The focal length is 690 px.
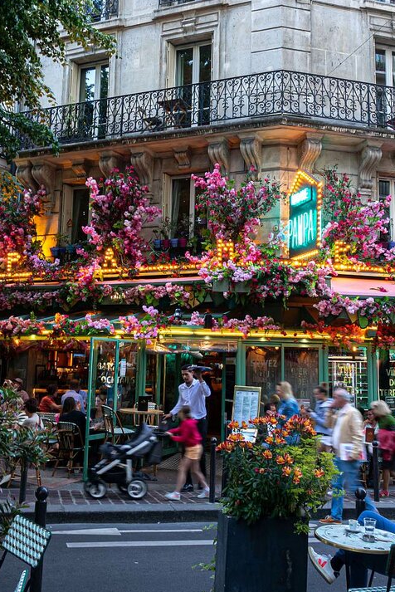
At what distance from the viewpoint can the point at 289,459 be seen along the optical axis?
524cm

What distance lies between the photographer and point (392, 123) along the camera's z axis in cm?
1615

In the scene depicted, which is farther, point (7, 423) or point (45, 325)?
point (45, 325)

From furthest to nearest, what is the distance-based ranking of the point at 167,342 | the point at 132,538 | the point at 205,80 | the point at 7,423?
the point at 205,80 > the point at 167,342 > the point at 132,538 > the point at 7,423

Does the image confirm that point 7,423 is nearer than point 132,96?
Yes

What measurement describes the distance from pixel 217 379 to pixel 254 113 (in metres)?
6.28

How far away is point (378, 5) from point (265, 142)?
496 cm

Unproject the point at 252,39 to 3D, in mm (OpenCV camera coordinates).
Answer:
(1331, -6197, 16303)

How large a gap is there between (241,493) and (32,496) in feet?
20.7

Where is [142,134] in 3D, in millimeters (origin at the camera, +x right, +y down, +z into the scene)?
(-1352, -3973, 16764)

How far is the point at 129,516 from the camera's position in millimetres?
9941

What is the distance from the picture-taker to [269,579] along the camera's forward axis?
5.27m

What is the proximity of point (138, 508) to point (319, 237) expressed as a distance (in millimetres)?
7048

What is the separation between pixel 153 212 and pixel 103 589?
35.8ft

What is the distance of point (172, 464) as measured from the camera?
14.8 meters

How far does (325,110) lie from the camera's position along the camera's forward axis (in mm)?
15855

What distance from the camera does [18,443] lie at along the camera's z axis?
483 cm

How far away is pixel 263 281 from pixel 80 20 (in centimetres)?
635

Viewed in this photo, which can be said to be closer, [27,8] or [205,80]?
[27,8]

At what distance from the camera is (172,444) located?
15462 mm

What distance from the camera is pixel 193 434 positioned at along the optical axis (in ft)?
36.8

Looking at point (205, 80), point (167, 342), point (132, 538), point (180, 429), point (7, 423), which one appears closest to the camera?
point (7, 423)

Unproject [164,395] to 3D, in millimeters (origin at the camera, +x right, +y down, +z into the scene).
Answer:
(-757, 2302, 16308)
